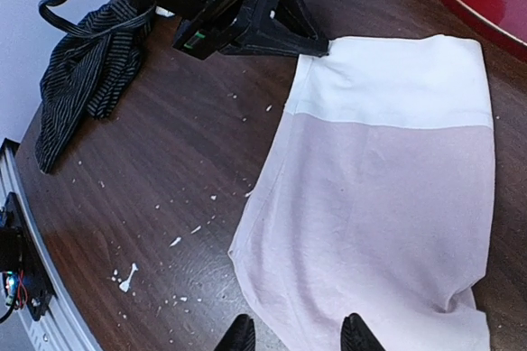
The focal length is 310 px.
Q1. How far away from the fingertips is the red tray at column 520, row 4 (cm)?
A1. Approximately 29.3 cm

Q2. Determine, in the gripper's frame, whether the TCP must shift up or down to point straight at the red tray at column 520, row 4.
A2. Up

